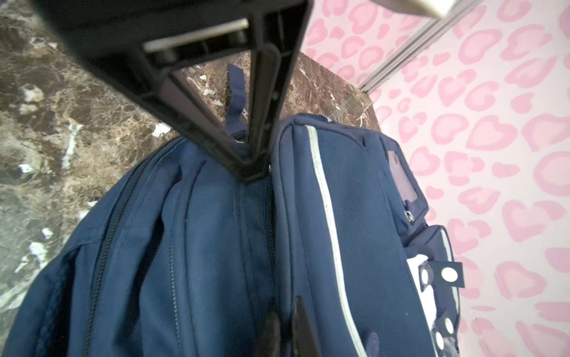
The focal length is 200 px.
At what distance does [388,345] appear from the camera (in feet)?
0.46

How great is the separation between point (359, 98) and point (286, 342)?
611 mm

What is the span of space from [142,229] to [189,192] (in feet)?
0.10

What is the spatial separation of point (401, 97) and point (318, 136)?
577 millimetres

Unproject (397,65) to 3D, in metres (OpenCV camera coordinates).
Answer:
(0.339, -0.316, 0.592)

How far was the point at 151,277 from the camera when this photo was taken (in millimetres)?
106

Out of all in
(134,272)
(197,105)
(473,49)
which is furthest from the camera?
(473,49)

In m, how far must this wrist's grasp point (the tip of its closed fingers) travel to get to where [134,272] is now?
0.08

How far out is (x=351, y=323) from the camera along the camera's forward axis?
4.30 inches

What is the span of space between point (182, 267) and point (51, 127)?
18.0 cm

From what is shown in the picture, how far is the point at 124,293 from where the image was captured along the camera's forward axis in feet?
0.34

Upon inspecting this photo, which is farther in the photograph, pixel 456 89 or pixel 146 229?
pixel 456 89

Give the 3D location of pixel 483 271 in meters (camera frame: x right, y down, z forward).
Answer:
(0.402, 0.173, 0.398)

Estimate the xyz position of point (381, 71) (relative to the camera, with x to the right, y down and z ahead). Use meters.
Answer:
(0.304, -0.313, 0.619)

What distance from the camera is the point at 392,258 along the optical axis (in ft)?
0.55

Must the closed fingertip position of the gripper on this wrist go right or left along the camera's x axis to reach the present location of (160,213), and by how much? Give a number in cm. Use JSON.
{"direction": "left", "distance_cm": 7.4}

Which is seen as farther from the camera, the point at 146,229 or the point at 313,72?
the point at 313,72

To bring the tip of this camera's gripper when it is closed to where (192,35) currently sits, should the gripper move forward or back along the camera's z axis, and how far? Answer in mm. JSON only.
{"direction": "back", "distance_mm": 41}

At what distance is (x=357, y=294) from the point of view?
0.453 feet

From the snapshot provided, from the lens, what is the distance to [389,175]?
21.1 centimetres

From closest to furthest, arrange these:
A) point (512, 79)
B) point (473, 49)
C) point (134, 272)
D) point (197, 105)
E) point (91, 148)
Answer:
point (197, 105), point (134, 272), point (91, 148), point (512, 79), point (473, 49)

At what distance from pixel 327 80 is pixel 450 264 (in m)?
0.43

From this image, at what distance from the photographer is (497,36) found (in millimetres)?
436

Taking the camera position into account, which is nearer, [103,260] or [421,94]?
[103,260]

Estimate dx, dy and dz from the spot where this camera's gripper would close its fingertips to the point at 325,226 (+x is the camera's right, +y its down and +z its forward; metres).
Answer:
(0.027, -0.024, 0.027)

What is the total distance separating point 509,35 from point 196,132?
2.197 ft

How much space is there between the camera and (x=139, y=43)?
49 millimetres
